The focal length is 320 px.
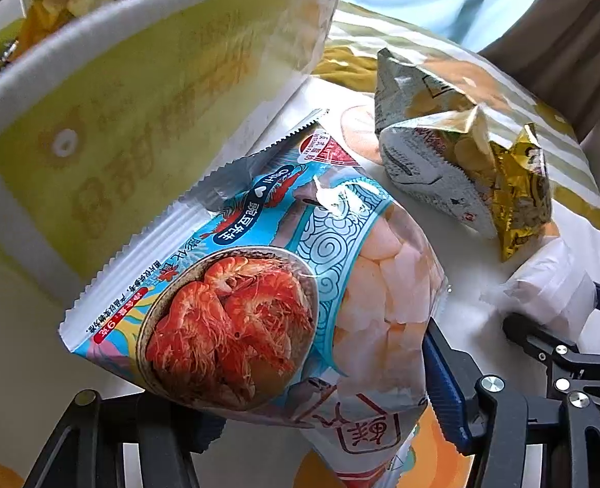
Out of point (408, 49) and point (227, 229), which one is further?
point (408, 49)

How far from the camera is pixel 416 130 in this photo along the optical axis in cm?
16.9

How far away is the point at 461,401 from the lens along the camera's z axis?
0.215 feet

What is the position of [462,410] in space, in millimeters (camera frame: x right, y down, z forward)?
(40, 43, 64)

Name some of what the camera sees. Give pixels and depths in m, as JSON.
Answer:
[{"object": "blue-and-white foil shrimp-flake bag", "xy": [251, 307], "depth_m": 0.071}]

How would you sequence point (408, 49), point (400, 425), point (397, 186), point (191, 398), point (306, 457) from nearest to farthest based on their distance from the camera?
1. point (191, 398)
2. point (400, 425)
3. point (306, 457)
4. point (397, 186)
5. point (408, 49)

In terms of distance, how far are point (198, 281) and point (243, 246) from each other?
0.58 inches

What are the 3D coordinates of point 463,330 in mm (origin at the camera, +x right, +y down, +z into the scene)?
(97, 52, 165)

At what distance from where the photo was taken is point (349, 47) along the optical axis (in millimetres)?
788

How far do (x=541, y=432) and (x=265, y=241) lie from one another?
0.314 feet

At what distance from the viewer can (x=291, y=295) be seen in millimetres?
74

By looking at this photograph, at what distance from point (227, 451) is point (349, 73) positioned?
30.05 inches

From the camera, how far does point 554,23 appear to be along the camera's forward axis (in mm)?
664

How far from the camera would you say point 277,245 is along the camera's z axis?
8.0 cm

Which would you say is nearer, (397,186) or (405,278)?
(405,278)

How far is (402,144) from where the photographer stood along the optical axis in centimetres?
18.1

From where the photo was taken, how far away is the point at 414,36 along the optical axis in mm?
855

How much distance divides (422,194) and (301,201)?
0.495 ft
